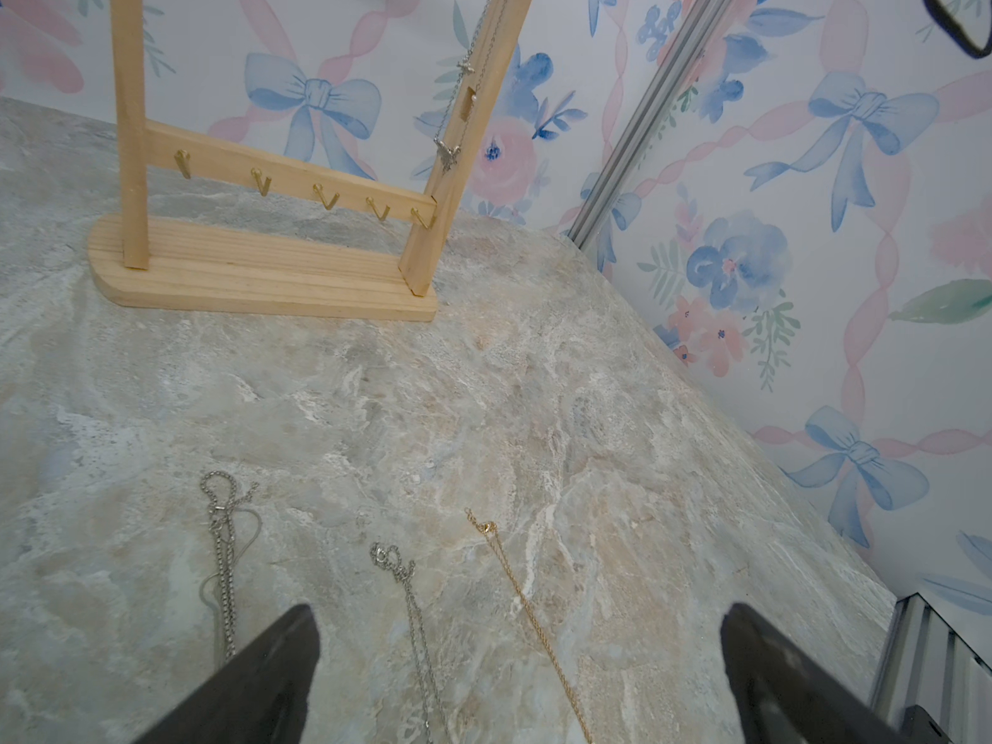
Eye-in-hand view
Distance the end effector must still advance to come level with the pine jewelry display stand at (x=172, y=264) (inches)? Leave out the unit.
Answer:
9.4
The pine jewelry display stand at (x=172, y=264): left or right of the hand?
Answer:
left
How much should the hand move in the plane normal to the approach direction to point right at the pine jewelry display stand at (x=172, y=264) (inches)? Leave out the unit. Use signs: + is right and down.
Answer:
-9.7, -0.8
